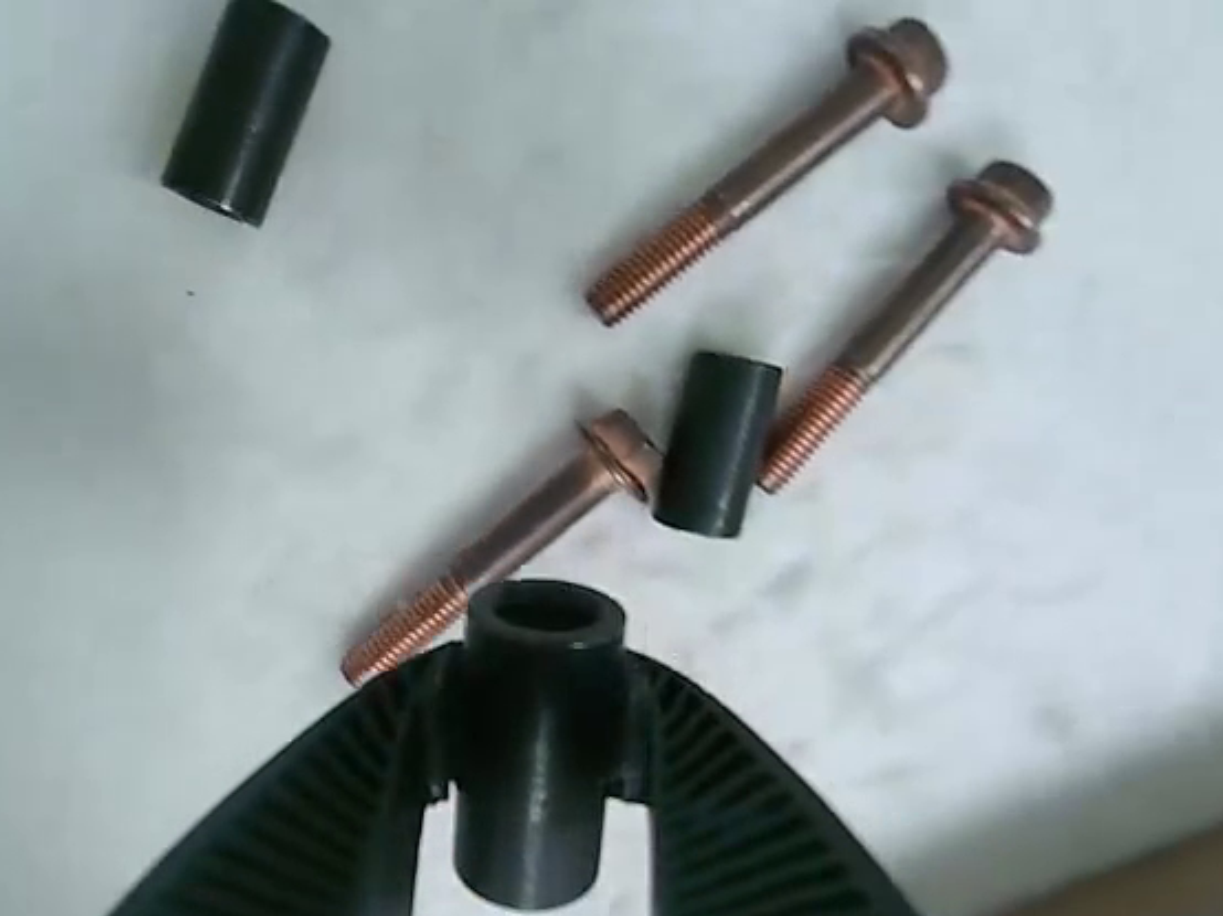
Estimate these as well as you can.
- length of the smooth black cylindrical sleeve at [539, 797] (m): 0.04
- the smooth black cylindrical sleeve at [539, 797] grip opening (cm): 2
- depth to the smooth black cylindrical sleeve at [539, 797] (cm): 12
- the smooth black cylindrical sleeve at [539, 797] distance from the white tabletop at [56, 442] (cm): 12
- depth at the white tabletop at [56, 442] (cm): 18
